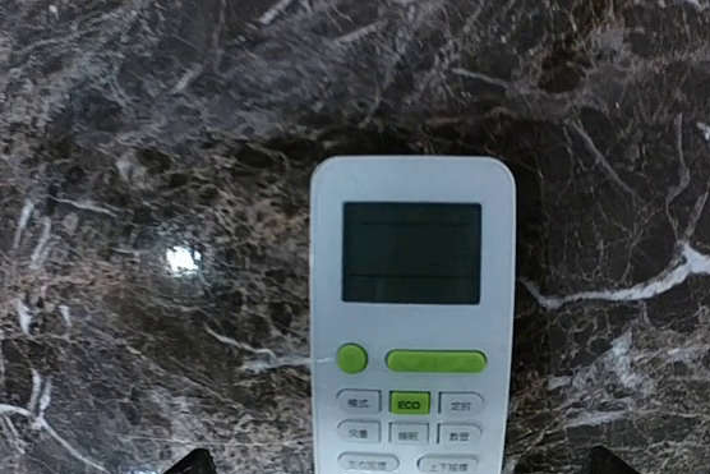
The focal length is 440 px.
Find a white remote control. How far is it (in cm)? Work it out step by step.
Position in the image: (413, 254)
Edge pixels: (313, 359), (510, 359)
Span in pixels = 510 − 313 = 197 px
Real span ≈ 5.4 cm
Depth = focal length × real span / span in pixels = 440 × 5.4 / 197 = 12.1 cm
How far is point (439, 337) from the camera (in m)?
0.12
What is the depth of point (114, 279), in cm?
13.9
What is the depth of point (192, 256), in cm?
13.6
